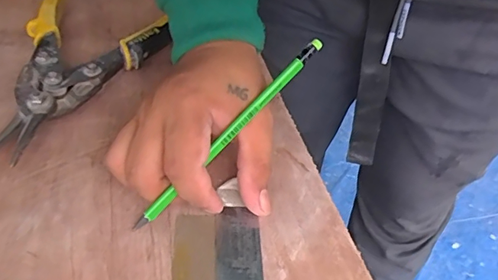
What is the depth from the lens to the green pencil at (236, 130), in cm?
28.6
